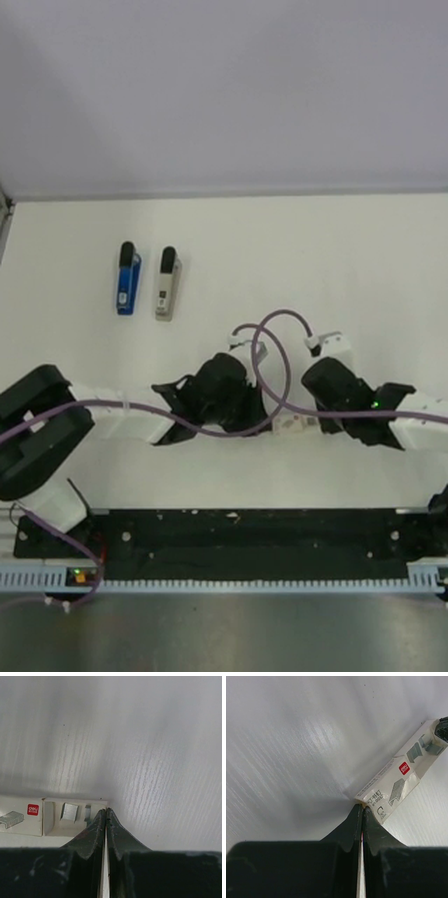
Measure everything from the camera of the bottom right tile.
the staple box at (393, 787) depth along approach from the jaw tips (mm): 12
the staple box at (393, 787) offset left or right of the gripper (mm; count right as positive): 25
